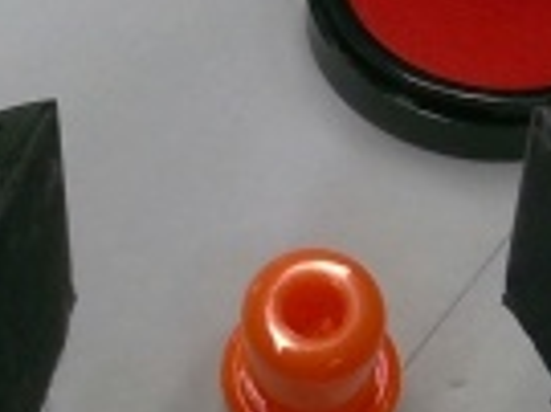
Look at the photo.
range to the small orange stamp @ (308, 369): 107 millimeters
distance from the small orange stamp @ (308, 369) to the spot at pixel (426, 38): 75 millimeters
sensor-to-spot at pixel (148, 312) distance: 146 millimeters
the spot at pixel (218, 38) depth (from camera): 176 millimeters
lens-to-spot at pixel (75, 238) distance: 153 millimeters
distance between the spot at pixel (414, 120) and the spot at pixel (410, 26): 18 millimeters
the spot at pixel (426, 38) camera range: 159 millimeters
